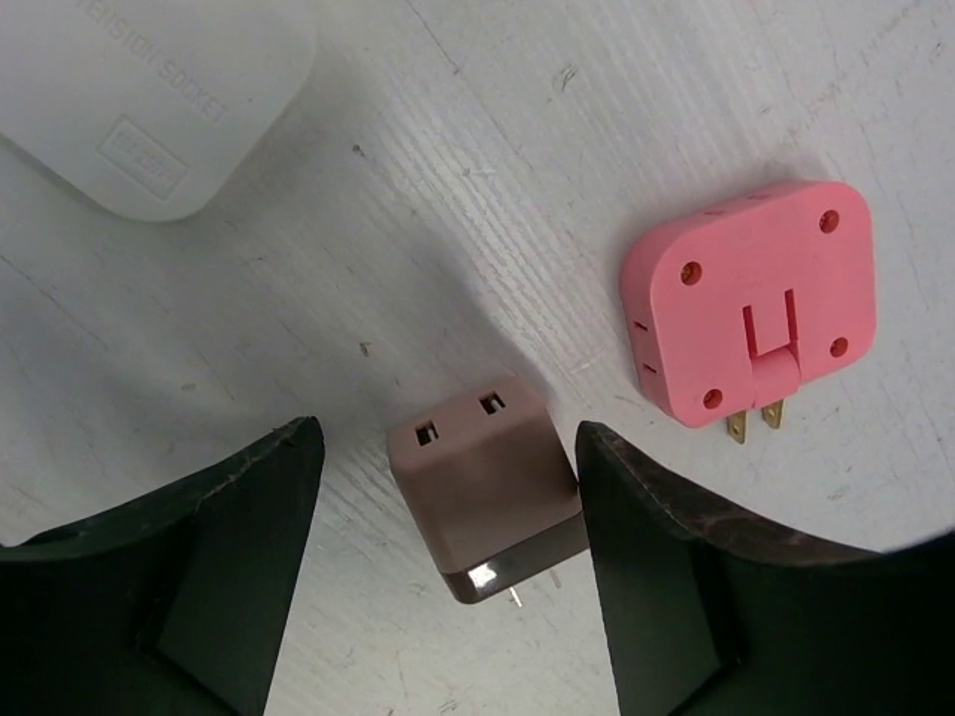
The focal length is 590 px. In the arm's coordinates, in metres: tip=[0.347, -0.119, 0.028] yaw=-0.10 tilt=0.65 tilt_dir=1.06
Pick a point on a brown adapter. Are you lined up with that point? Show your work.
Brown adapter: pixel (482, 470)
Spot straight below the gripper: (445, 429)
Error right in the image ≈ 0.004 m
Error up in the image ≈ -0.005 m
Image right, in the arm's axes = (cos(yaw), sin(yaw)) = (cos(-0.10), sin(-0.10)) = (0.995, -0.100)
Image up, in the arm's axes = (-sin(yaw), cos(yaw)) = (0.100, 0.995)
Move = error right * image right + error up * image up = 0.004 * (0.995, -0.100) + (-0.005) * (0.100, 0.995) = (0.003, -0.005) m
Target = tip + move = (0.347, -0.119) + (0.003, -0.005) = (0.350, -0.124) m
Length of the move = sqrt(0.003^2 + (-0.005)^2) = 0.006 m
Lined up (within 0.02 m)? 0.006 < 0.02, so yes
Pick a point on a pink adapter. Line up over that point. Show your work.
Pink adapter: pixel (748, 291)
Spot straight below the gripper: (445, 429)
Error right in the image ≈ 0.077 m
Error up in the image ≈ 0.033 m
Image right, in the arm's axes = (cos(yaw), sin(yaw)) = (cos(-0.10), sin(-0.10)) = (0.995, -0.100)
Image up, in the arm's axes = (-sin(yaw), cos(yaw)) = (0.100, 0.995)
Move = error right * image right + error up * image up = 0.077 * (0.995, -0.100) + 0.033 * (0.100, 0.995) = (0.080, 0.025) m
Target = tip + move = (0.347, -0.119) + (0.080, 0.025) = (0.427, -0.094) m
Length of the move = sqrt(0.080^2 + 0.025^2) = 0.084 m
Already lined up (within 0.02 m)? 0.084 >= 0.02, so no
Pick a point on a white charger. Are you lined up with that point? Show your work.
White charger: pixel (141, 97)
Spot straight below the gripper: (445, 429)
Error right in the image ≈ -0.059 m
Error up in the image ≈ 0.076 m
Image right, in the arm's axes = (cos(yaw), sin(yaw)) = (cos(-0.10), sin(-0.10)) = (0.995, -0.100)
Image up, in the arm's axes = (-sin(yaw), cos(yaw)) = (0.100, 0.995)
Move = error right * image right + error up * image up = -0.059 * (0.995, -0.100) + 0.076 * (0.100, 0.995) = (-0.051, 0.082) m
Target = tip + move = (0.347, -0.119) + (-0.051, 0.082) = (0.296, -0.037) m
Length of the move = sqrt((-0.051)^2 + 0.082^2) = 0.097 m
Lined up (within 0.02 m)? 0.097 >= 0.02, so no
